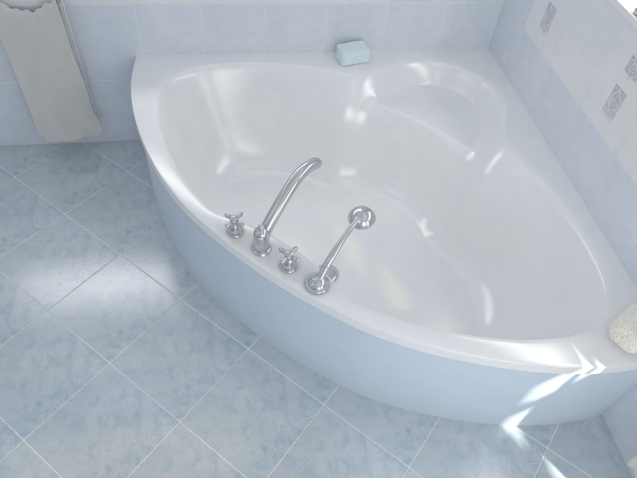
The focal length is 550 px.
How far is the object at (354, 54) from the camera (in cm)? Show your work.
Opposite edges: (335, 53), (369, 53)
Actual span ≈ 14.4 cm
Span in the image = 369 − 335 = 34 px
Depth = focal length × actual span / span in the image = 550 × 14.4 / 34 = 232.9 cm
